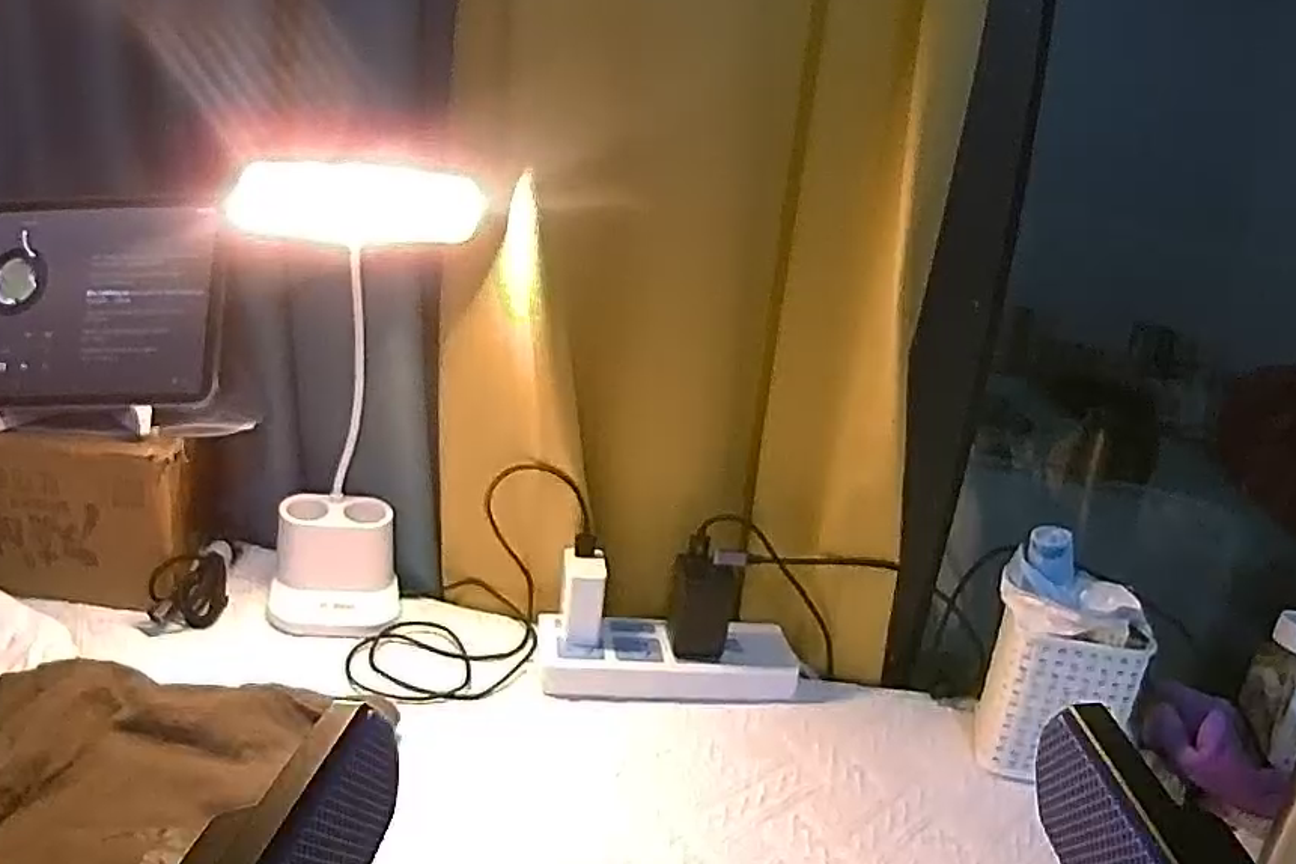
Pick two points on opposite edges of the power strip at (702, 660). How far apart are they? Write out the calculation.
Actual size ~ 18.8 cm
Edge pixels: (539, 655), (800, 664)
Size in the image = sqrt((800 - 539)**2 + (664 - 655)**2) = 261 px
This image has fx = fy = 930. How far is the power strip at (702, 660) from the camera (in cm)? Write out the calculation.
Depth = focal length * actual size / size in the image = 930 * 18.8 / 261 = 67.0 cm
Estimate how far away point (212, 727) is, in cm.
47.8
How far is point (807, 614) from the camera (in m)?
0.69
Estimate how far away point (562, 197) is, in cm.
55.6
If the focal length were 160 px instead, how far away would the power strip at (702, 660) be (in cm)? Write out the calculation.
Depth = focal length * actual size / size in the image = 160 * 18.8 / 261 = 11.5 cm
